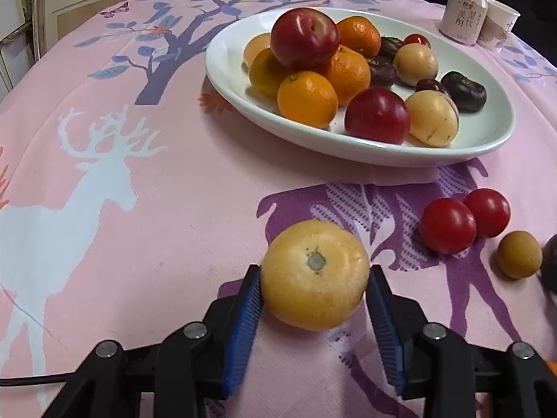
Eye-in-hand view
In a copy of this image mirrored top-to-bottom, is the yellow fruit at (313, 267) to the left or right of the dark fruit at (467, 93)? left
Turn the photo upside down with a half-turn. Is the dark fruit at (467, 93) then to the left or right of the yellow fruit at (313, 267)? left
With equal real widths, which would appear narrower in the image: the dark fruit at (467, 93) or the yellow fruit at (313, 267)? the dark fruit
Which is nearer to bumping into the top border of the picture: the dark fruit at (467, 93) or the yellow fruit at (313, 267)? the dark fruit
